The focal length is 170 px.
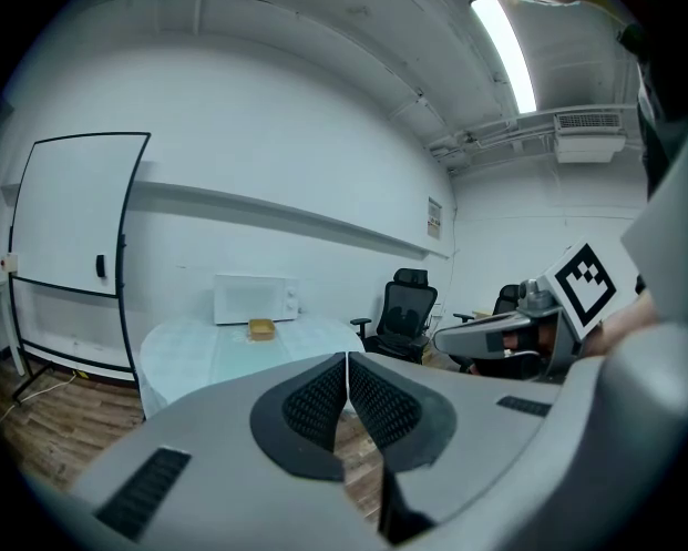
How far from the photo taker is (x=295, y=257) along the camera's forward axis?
4.259ft

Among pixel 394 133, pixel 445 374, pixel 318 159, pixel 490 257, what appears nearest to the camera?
pixel 445 374

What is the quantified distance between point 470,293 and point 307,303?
8.218 ft

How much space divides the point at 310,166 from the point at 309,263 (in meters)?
0.769

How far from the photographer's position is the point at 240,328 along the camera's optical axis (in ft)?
2.408

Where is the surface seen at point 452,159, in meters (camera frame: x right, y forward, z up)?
(1.807, 2.142, 1.927)

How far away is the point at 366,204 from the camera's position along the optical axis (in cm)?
146.1

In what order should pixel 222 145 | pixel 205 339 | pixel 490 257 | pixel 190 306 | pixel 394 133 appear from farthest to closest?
pixel 490 257, pixel 394 133, pixel 190 306, pixel 222 145, pixel 205 339

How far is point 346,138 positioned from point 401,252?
143.5 centimetres

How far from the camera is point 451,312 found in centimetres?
252.1

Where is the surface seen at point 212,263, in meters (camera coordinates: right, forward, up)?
(-0.890, 0.956, 0.079)

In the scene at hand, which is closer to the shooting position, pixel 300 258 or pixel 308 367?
pixel 308 367

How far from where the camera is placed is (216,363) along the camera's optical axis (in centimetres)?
43.8

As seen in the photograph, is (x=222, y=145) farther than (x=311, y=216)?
No

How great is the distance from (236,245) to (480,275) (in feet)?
10.249

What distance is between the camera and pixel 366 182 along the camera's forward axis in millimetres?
1438

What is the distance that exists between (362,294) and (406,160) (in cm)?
172.9

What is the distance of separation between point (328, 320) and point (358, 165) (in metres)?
1.361

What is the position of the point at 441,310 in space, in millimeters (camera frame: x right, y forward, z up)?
(1695, 2647, -624)

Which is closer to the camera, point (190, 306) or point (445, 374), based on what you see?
point (445, 374)

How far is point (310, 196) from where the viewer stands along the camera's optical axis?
115.8 cm

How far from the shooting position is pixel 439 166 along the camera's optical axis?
2271mm

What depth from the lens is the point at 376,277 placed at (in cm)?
183.4
